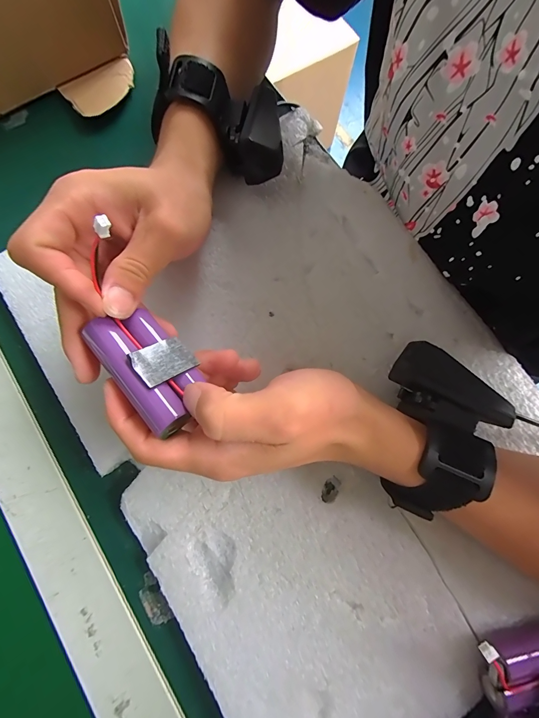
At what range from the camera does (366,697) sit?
179mm

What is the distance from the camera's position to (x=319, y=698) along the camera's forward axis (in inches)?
7.01

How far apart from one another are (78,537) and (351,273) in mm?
258

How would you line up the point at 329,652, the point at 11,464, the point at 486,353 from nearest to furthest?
the point at 329,652
the point at 11,464
the point at 486,353

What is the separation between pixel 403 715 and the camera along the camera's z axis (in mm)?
178

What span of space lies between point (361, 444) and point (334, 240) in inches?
6.24

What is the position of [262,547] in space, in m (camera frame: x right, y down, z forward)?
(-0.004, 0.116, 0.198)

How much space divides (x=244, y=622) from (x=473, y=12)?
1.165 feet

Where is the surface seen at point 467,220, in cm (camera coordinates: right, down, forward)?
(13.9, -9.7, 22.4)

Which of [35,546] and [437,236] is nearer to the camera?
[35,546]

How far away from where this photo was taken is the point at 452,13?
0.170 meters

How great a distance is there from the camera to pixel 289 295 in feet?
0.780

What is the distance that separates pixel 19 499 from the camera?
8.08 inches

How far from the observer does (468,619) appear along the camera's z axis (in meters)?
0.190

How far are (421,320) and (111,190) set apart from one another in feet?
0.690

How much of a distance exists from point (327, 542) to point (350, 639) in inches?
2.03

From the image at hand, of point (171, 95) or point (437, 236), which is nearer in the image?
point (171, 95)

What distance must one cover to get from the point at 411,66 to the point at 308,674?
1.168 ft

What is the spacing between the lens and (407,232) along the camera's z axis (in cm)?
25.2

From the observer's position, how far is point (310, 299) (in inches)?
9.38

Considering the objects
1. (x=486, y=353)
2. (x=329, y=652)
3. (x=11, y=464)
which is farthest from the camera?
(x=486, y=353)

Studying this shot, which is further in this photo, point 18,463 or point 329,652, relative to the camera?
point 18,463

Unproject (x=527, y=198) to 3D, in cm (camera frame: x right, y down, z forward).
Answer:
(15.1, -9.5, 18.8)
